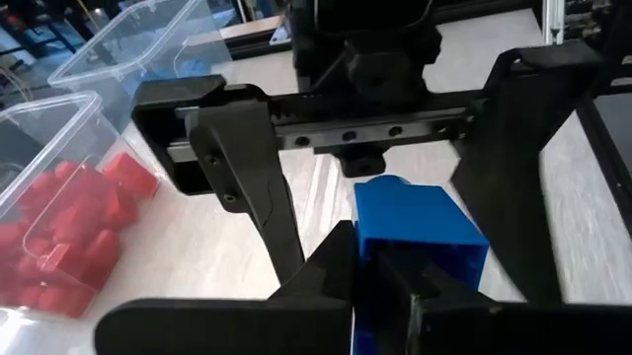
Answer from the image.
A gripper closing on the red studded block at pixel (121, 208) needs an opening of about thirty-eight millimetres.
